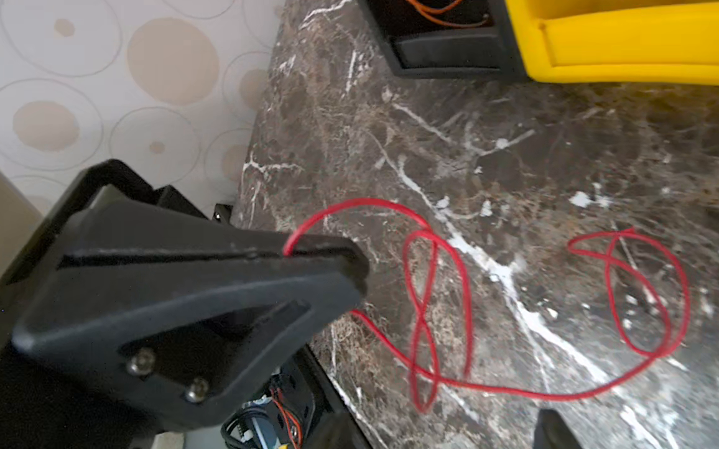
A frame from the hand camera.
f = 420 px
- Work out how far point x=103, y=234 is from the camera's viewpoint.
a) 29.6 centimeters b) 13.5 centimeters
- b
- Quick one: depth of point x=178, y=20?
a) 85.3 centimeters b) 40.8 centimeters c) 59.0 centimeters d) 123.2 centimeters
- c
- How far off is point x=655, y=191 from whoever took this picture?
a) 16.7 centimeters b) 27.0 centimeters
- a
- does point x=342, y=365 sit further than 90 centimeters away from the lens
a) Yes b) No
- b
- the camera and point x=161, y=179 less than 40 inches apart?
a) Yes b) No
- a
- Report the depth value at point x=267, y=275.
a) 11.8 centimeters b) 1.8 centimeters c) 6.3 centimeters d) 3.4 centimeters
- a
